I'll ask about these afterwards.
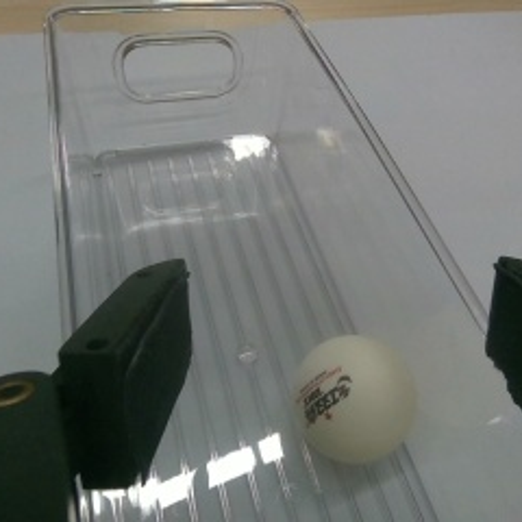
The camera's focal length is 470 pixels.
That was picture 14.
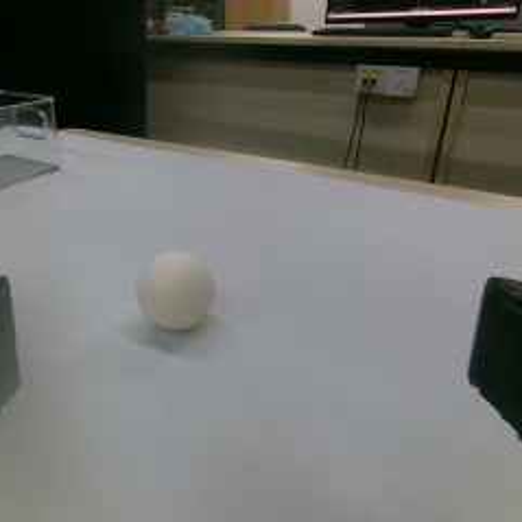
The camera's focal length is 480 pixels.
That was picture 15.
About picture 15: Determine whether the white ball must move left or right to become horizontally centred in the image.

right

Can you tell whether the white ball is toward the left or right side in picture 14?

right

